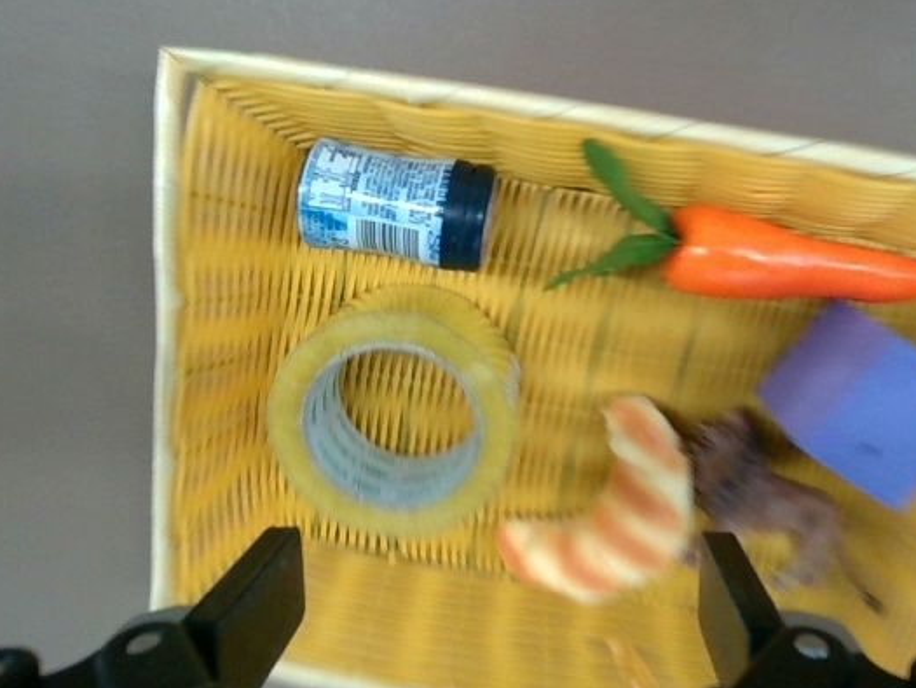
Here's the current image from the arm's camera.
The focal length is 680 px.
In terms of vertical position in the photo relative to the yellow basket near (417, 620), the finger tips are further up.
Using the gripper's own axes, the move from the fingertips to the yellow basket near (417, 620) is 5.5 centimetres left, 11.9 centimetres down and 16.0 centimetres forward.
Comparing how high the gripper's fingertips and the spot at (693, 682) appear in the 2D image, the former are higher.
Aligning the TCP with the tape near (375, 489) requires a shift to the left.
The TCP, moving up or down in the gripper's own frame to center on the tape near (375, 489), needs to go 5.0 centimetres down.
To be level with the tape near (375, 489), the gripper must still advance 15.9 centimetres.
